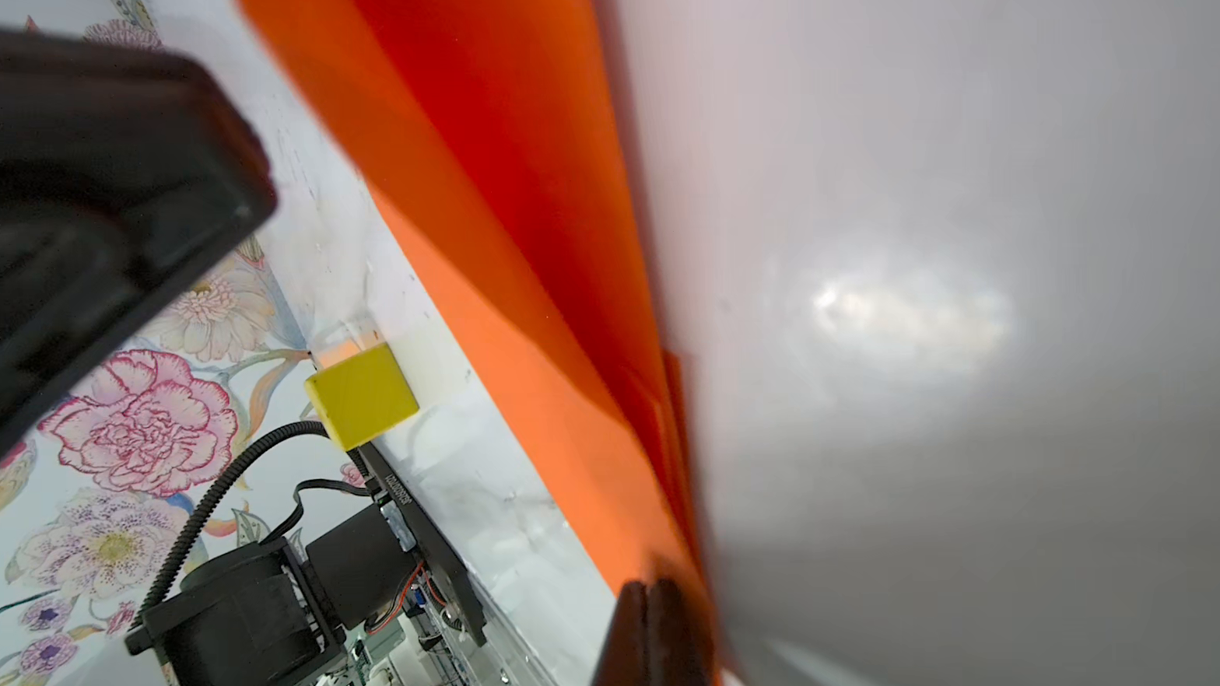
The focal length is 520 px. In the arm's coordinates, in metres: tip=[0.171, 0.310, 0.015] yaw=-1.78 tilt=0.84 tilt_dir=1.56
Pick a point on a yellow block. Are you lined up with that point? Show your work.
Yellow block: at (360, 393)
Going straight down, the gripper lands at: (662, 587)
Error right in the image: about -0.145 m
Error up in the image: about -0.043 m (as if seen from straight overhead; perspective puts the point's pixel above the landing spot)
Image right, in the arm's axes = (cos(yaw), sin(yaw)) = (cos(-1.78), sin(-1.78)) = (-0.208, -0.978)
Image up, in the arm's axes = (-sin(yaw), cos(yaw)) = (0.978, -0.208)
Move = error right * image right + error up * image up = -0.145 * (-0.208, -0.978) + (-0.043) * (0.978, -0.208) = (-0.012, 0.151) m
Goal = tip + move = (0.171, 0.310) + (-0.012, 0.151) = (0.159, 0.461) m
Distance to move = sqrt((-0.012)^2 + 0.151^2) = 0.151 m
Lined up (within 0.02 m)? 0.151 >= 0.02, so no
